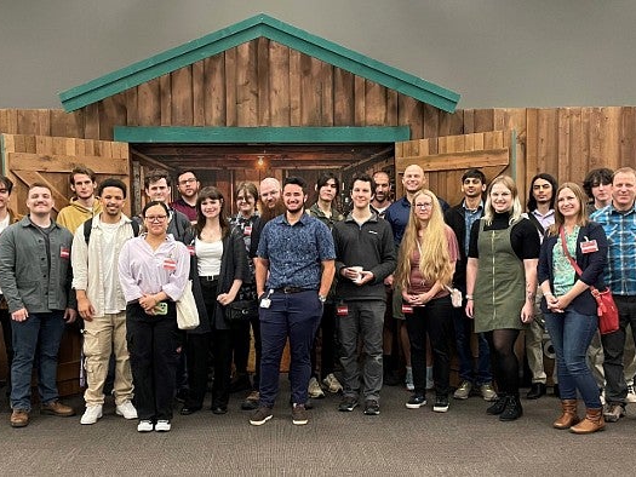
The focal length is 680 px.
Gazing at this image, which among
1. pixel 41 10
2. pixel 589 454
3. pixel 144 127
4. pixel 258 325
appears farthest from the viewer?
pixel 41 10

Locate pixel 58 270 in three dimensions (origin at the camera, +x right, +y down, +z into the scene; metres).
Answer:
(-1.76, 0.22, 4.49)

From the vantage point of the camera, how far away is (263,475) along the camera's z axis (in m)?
3.59

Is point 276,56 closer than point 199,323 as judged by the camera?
No

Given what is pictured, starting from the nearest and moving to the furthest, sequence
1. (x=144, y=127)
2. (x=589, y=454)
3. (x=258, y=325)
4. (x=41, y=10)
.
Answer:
(x=589, y=454)
(x=258, y=325)
(x=144, y=127)
(x=41, y=10)

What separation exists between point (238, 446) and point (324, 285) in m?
1.18

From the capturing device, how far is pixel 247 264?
4.71m

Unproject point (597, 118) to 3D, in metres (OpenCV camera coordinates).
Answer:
(2.65, -1.15, 6.77)

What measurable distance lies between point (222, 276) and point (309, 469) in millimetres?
1503

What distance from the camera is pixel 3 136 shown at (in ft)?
17.4

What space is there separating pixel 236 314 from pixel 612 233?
8.33 feet

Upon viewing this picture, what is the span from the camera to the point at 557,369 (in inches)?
177

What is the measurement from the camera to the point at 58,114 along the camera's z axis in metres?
6.19

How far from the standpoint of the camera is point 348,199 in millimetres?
6890

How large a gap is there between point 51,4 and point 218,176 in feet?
11.8

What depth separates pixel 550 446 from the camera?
13.7ft

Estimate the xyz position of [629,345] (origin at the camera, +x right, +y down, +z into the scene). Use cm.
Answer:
(221, 77, 509)

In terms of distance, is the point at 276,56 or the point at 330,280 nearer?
the point at 330,280

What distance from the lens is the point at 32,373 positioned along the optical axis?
4.78 m

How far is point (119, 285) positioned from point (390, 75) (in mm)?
3368

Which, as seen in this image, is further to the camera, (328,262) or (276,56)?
(276,56)

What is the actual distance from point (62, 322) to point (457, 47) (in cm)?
629

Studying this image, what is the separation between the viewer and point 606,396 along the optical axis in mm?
4764
